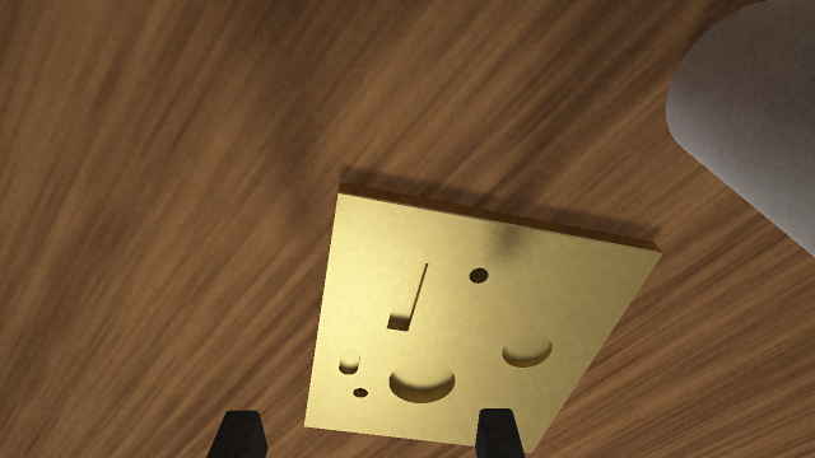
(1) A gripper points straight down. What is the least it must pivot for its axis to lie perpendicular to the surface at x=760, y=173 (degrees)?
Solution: 85 deg
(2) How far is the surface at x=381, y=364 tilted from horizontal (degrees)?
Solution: 0 deg
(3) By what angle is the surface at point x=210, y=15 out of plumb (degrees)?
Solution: 90 deg
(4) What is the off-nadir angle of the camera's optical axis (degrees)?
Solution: 31 deg
